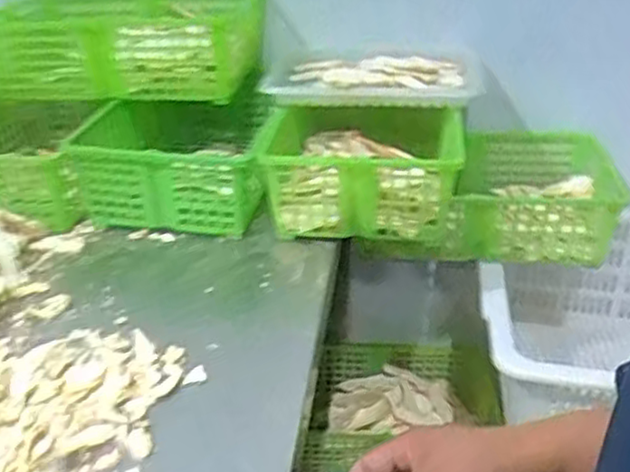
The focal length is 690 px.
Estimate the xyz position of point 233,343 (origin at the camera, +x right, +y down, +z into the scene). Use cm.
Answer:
(-7.3, 9.7, 61.7)

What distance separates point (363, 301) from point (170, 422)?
67.7 cm

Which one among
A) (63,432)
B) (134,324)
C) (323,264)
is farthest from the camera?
(323,264)

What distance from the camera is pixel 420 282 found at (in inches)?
46.45

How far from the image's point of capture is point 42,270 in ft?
2.41

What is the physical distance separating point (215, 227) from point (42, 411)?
1.011 feet

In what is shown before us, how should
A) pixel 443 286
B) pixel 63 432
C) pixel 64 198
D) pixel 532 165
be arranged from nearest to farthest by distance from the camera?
pixel 63 432
pixel 64 198
pixel 532 165
pixel 443 286

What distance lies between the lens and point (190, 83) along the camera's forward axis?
2.890ft

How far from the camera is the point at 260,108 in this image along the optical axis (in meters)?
1.05

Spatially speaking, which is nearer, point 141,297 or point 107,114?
point 141,297

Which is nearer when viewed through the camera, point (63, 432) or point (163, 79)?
point (63, 432)

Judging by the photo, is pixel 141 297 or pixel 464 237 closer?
pixel 141 297

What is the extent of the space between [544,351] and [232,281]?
0.59 metres

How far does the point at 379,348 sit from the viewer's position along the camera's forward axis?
1.23 meters

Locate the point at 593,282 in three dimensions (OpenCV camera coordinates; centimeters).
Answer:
(43.8, 7.3, 110.5)

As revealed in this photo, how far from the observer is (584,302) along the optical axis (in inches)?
43.39

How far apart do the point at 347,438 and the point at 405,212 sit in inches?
19.17

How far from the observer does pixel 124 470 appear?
1.579 ft

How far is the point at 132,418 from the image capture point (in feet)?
1.72

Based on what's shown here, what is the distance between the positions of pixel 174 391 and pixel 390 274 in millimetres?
648

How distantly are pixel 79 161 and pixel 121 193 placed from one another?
6.3 cm

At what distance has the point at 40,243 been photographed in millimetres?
783

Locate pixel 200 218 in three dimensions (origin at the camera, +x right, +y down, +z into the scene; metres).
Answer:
(-0.129, -0.020, 0.771)
